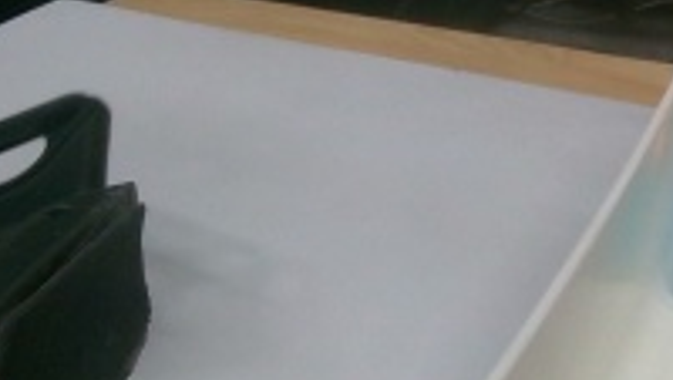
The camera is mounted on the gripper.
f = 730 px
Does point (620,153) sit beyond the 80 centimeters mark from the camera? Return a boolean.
False

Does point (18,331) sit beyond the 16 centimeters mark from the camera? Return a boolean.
False

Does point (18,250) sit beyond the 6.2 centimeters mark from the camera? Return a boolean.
True

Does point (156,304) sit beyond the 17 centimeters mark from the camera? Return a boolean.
True

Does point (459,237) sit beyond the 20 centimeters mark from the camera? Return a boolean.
True

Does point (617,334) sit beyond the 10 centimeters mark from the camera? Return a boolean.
True

